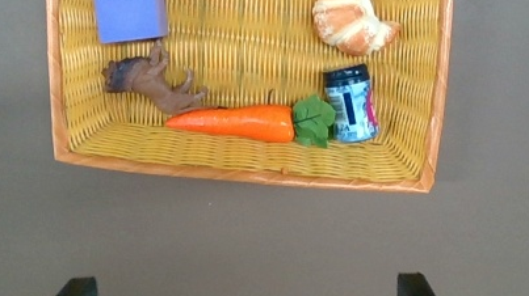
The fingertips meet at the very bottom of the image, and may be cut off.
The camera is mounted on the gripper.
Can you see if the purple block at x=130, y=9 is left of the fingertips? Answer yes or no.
Yes

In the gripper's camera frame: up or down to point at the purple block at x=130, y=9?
Up

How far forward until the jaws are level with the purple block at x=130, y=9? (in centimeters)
About 34.9 centimeters

